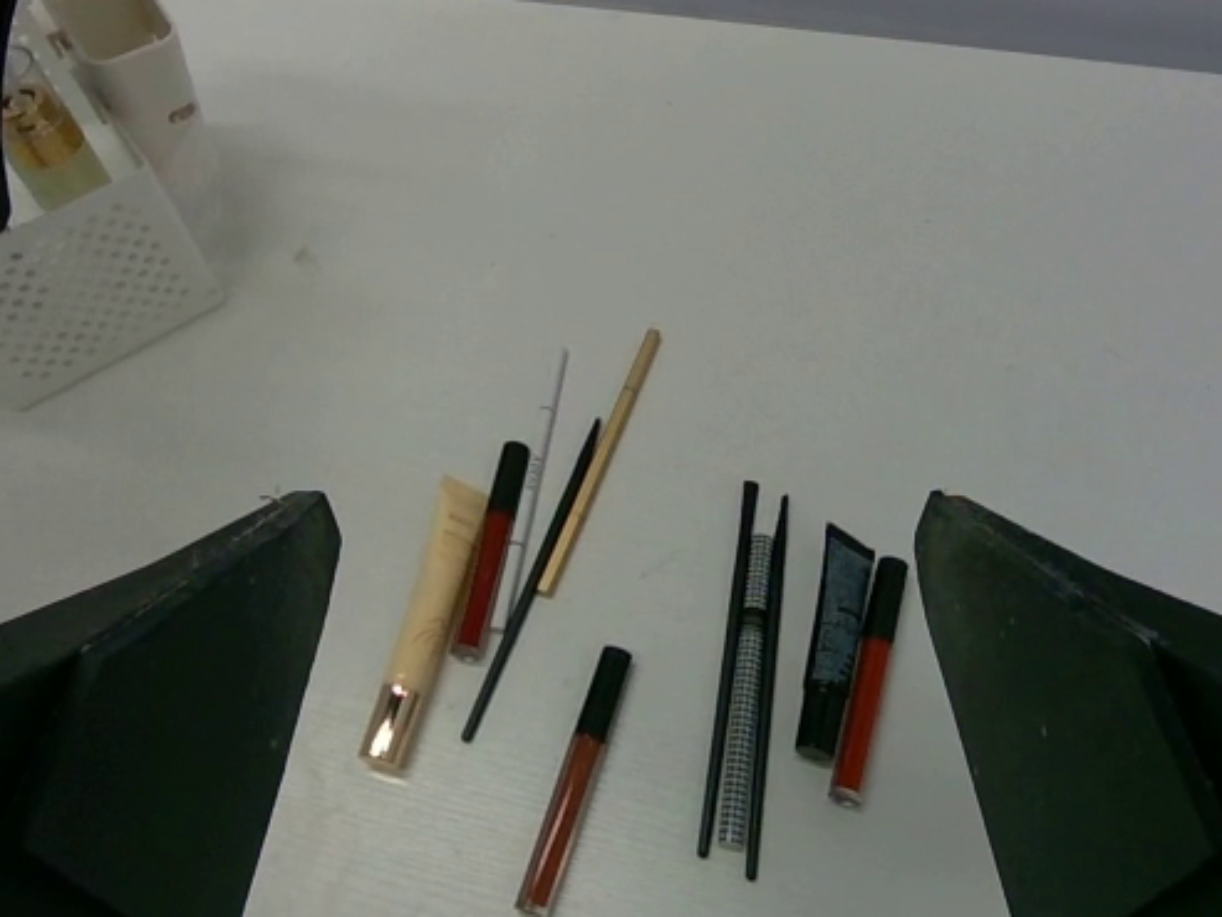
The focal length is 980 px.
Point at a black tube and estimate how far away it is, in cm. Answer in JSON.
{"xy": [834, 618], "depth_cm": 40.1}
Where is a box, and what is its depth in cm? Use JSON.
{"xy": [58, 283], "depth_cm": 46.2}
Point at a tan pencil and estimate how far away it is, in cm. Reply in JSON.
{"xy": [598, 462], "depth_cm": 46.0}
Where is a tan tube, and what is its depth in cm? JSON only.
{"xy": [425, 618], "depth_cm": 40.7}
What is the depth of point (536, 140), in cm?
59.9
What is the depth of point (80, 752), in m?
0.082
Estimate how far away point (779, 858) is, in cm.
36.4
